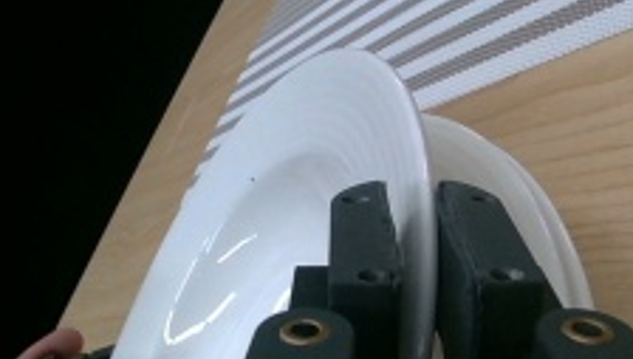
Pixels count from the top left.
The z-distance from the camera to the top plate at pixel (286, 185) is 22.1 centimetres.
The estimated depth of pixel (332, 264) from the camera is 7.9 centimetres.
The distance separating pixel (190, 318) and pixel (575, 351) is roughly 20.2 centimetres.
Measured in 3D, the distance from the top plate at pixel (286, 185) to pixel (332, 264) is 14.3 centimetres.
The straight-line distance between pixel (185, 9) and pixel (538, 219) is 138.3 centimetres.
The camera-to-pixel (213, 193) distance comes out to 24.6 centimetres.
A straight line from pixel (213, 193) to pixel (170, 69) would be 120.1 centimetres long.
